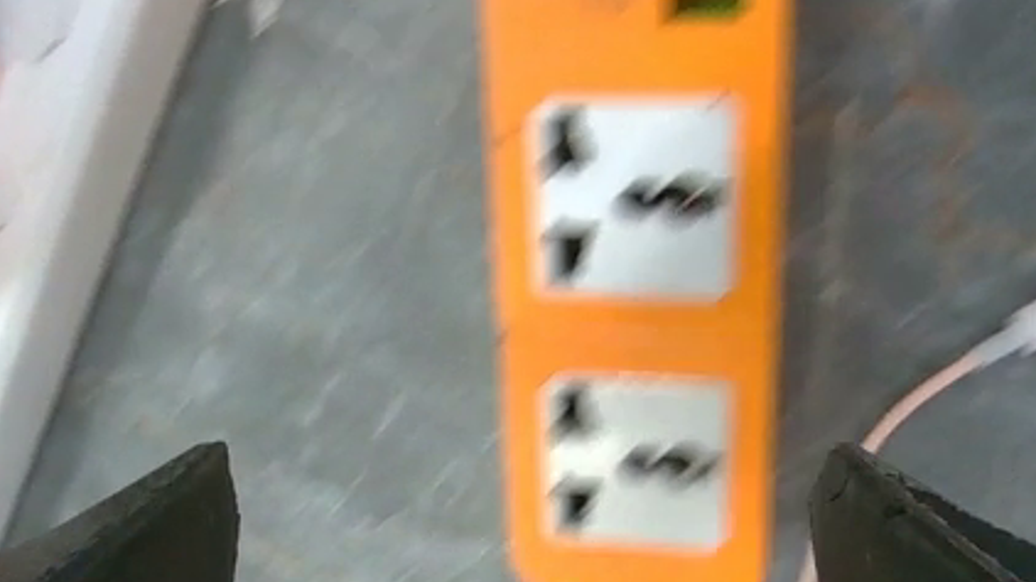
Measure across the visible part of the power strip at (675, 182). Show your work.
Real span ~ 4.9 cm
Edges: (492, 182), (784, 182)
Span in the image = 784 - 492 = 292 px
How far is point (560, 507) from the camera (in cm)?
20.4
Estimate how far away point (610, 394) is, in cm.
19.3
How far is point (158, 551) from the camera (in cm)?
11.8
